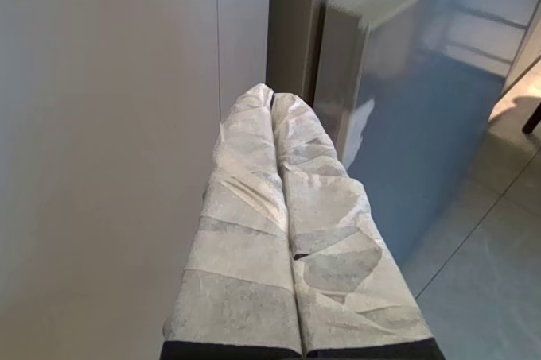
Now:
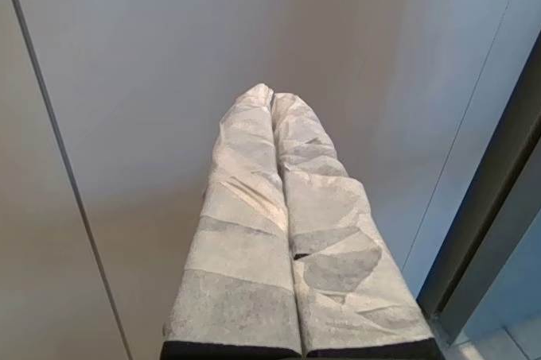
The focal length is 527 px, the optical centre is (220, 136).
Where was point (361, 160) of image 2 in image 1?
[127, 283]
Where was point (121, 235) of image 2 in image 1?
out of view
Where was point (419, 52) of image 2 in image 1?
[142, 170]
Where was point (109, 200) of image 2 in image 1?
out of view
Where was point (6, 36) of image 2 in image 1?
out of view
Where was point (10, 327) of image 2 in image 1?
out of view
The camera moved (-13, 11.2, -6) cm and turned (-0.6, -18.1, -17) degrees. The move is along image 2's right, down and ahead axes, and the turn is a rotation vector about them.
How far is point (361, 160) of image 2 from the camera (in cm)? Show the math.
Same point in image 1: (127, 283)
Lens distortion: small
Corrected for the turn = (127, 283) rotated by (0.6, 18.1, 17) degrees = (255, 266)
Shift in x = 255 − 361 = -106 px
Pixels from centre = 255 − 220 = 35 px
Depth = (focal length × move right − pixels from centre × move ahead) / shift = (527 × (-13) − 35 × (-6)) / (-106) = (-6851 − (-210)) / (-106) = -6641 / (-106) = 62.7 cm
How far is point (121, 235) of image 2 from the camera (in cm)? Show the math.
Same point in image 1: out of view, so can't triangulate
Depth ≈ 56.1 cm
